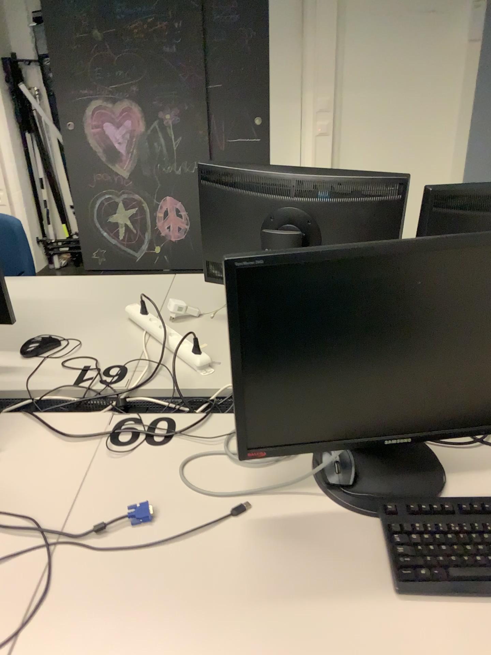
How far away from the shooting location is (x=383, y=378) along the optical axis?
908 mm

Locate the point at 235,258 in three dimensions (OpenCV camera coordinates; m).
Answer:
(-0.01, -0.09, 0.80)

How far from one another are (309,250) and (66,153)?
366 cm

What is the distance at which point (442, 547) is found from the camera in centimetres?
85

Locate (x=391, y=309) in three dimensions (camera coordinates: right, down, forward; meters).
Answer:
(0.23, -0.02, 0.86)

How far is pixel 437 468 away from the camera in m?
1.04

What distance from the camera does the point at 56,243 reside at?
4.28m

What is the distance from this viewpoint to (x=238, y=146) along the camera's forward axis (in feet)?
12.5

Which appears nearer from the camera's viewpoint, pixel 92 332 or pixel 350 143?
pixel 92 332

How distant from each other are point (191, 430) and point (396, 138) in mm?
3078

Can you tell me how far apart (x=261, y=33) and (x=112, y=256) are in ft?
6.17

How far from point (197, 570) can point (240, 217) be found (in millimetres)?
912

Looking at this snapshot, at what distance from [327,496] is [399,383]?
0.26 metres

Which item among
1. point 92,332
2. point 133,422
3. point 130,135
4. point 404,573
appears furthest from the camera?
point 130,135

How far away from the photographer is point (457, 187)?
1349 mm

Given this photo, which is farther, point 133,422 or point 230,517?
point 133,422

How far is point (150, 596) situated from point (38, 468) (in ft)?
1.33

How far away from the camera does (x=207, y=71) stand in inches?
141

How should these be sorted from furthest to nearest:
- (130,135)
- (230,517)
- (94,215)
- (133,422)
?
1. (94,215)
2. (130,135)
3. (133,422)
4. (230,517)

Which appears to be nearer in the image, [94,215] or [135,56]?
[135,56]

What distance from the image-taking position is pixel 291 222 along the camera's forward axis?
4.62 ft

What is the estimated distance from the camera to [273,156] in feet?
12.6

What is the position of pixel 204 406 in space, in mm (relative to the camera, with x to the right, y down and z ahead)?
(-95, 206, 1296)
